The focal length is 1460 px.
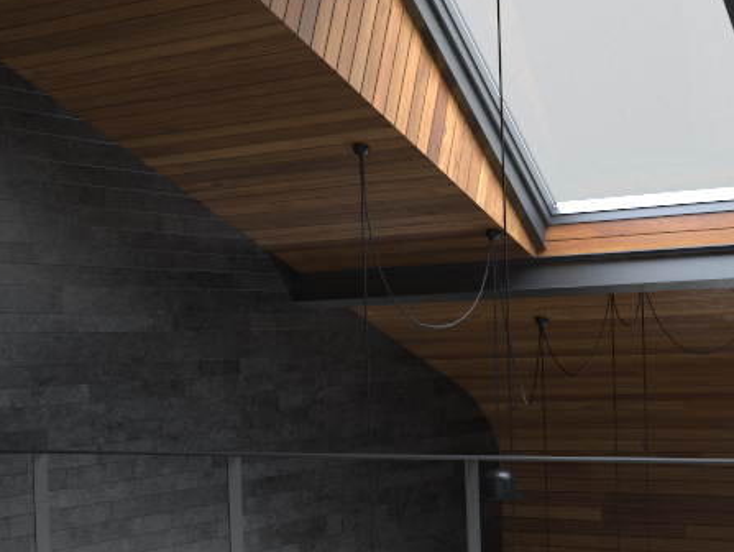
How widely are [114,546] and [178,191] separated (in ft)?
5.56

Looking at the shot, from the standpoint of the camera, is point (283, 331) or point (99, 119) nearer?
point (99, 119)

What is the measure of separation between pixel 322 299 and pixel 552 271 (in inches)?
50.6

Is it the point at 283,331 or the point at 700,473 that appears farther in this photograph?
the point at 700,473

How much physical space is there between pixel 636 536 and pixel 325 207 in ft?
11.3

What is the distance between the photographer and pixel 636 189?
22.3ft

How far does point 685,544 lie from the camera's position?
8809 mm

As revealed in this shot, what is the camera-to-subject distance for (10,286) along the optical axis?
602 cm

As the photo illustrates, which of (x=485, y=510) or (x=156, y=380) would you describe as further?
(x=485, y=510)

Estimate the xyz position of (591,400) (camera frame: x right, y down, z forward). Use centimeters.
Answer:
(137, 76, 884)

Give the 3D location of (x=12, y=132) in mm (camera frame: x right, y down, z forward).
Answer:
(-1459, -587, 6081)

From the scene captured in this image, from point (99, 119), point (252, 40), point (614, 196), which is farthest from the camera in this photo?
point (614, 196)

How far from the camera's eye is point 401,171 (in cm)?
636

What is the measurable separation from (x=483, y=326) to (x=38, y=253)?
2763mm

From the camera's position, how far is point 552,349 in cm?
817

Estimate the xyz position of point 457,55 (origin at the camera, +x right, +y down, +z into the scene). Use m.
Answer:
(0.39, -0.95, 6.37)

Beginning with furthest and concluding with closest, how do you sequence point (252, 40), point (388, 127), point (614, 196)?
point (614, 196) > point (388, 127) > point (252, 40)

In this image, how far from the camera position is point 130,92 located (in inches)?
241

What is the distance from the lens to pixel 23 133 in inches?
241

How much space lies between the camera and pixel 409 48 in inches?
241

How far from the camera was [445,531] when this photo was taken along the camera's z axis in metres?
8.87

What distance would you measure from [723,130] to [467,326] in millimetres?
2184

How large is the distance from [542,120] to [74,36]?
7.03 feet
